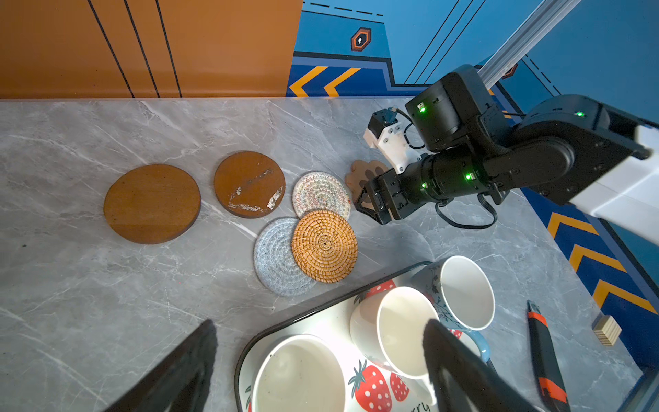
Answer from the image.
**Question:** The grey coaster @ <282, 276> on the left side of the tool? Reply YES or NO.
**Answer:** YES

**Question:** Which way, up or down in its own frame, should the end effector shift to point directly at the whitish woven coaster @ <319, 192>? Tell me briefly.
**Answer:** Go down.

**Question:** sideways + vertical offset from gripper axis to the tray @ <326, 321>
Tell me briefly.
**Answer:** You'd move 0.010 m right and 0.196 m down.

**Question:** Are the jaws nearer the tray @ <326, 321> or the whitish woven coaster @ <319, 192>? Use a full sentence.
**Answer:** Of the tray @ <326, 321> and the whitish woven coaster @ <319, 192>, the one closer to the gripper's fingertips is the tray.

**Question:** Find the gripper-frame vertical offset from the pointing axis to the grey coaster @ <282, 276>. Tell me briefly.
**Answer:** Move 0.149 m down.

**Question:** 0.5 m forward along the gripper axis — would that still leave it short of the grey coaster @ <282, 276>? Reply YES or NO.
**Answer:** NO

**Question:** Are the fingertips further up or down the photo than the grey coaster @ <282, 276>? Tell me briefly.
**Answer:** In the photo, the fingertips appear further down.

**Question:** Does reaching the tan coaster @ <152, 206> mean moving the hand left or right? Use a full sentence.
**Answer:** Relative to the gripper, the tan coaster @ <152, 206> is on the left.

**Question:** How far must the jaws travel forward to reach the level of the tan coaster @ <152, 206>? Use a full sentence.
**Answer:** Measured along the approach axis, the fingertips are short of the tan coaster @ <152, 206> by 0.214 m.

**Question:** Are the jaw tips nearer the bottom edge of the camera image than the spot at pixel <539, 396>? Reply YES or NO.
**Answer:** NO.

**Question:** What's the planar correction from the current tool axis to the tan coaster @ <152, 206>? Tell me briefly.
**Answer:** Move the gripper 0.222 m left and 0.056 m down.

